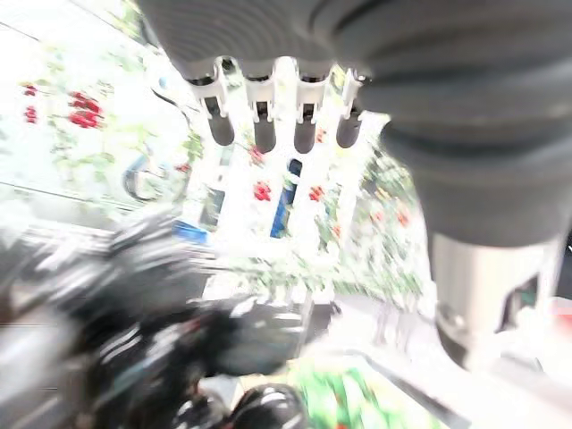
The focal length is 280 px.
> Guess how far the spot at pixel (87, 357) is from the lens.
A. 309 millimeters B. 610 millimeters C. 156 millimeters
C. 156 millimeters
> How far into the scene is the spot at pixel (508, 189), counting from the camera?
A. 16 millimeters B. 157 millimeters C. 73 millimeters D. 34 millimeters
C. 73 millimeters
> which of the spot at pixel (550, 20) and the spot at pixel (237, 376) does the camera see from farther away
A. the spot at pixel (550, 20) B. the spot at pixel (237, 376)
B. the spot at pixel (237, 376)
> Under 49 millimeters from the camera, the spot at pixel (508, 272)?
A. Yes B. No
B. No
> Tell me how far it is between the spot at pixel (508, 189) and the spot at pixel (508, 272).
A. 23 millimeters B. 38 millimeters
B. 38 millimeters
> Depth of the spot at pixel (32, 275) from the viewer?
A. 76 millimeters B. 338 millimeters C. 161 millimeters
C. 161 millimeters
